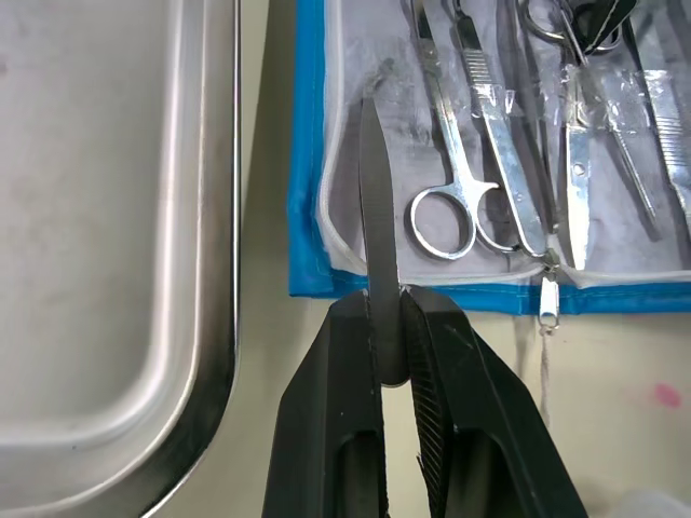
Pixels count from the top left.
Question: distance camera the spot at <427, 425>
No need to be exact. Say it as you would aloud.
Answer: Seven centimetres

Question: How far away from the viewer does the spot at <309, 357> sit? No need to be exact. Say it as you would aloud.
Answer: Seven centimetres

Question: The spot at <664, 114> closer than 40 centimetres to the lens? Reply YES or NO.
Answer: YES

